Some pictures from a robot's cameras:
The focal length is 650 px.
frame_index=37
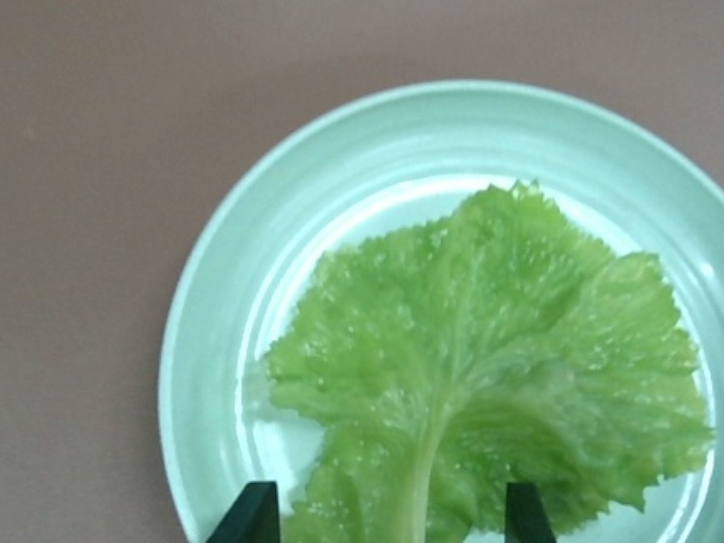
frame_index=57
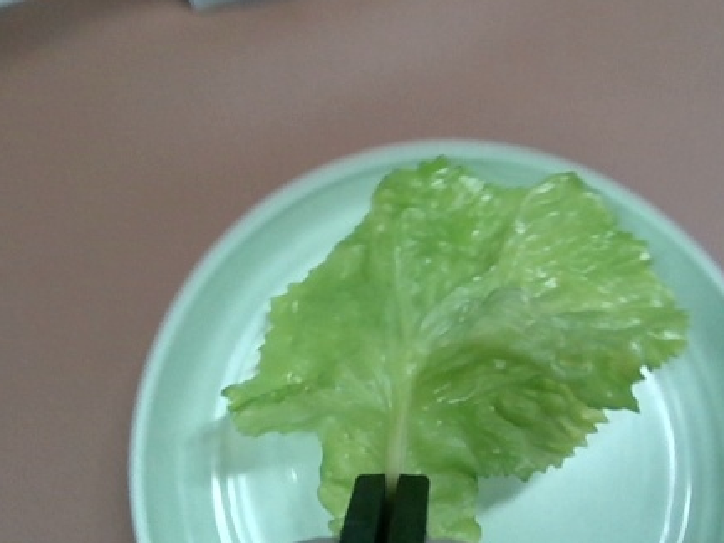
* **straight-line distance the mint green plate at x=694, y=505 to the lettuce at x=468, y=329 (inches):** 3.9
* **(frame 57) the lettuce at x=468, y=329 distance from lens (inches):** 6.6
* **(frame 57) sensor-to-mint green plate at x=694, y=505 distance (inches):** 7.5
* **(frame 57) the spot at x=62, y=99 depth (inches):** 10.8
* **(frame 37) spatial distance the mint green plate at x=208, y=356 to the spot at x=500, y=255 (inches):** 3.6
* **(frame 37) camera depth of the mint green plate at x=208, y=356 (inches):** 7.3
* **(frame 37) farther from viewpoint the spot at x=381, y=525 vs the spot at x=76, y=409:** spot at x=76, y=409
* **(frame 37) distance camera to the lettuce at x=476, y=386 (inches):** 7.3
